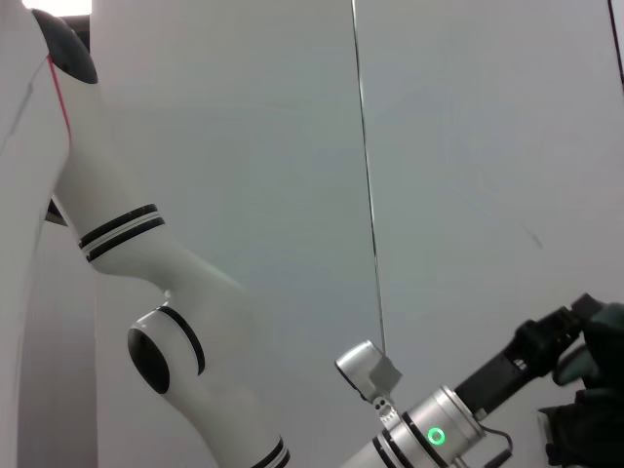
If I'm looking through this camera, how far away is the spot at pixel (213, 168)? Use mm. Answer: It's roughly 907 millimetres from the lens.
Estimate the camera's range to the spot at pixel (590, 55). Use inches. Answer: 35.2 inches, roughly.
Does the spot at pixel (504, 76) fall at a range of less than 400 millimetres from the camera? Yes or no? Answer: No.
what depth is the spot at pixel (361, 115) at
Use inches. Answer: The camera is 35.8 inches from the spot at pixel (361, 115).
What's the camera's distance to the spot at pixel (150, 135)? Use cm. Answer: Approximately 91.6 centimetres.
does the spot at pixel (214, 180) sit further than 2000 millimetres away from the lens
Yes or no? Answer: No.
